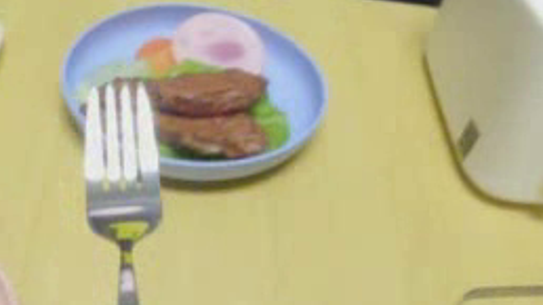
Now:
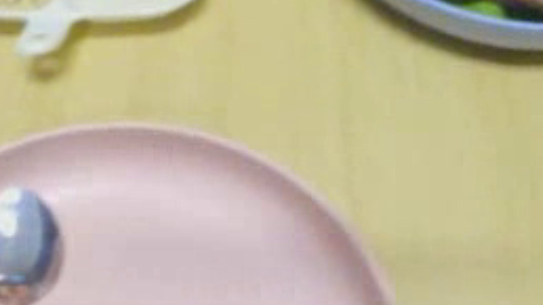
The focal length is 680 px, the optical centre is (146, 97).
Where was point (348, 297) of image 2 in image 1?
out of view
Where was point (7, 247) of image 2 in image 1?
out of view
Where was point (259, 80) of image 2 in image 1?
out of view
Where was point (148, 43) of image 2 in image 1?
out of view
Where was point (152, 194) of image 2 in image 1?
out of view
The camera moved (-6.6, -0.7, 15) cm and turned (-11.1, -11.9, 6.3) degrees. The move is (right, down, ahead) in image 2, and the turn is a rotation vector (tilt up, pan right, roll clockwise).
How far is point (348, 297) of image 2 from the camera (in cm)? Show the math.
In image 1: out of view, so can't triangulate
Estimated depth ≈ 23.1 cm
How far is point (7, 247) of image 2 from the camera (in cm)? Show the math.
In image 1: out of view, so can't triangulate
Estimated depth ≈ 27.0 cm
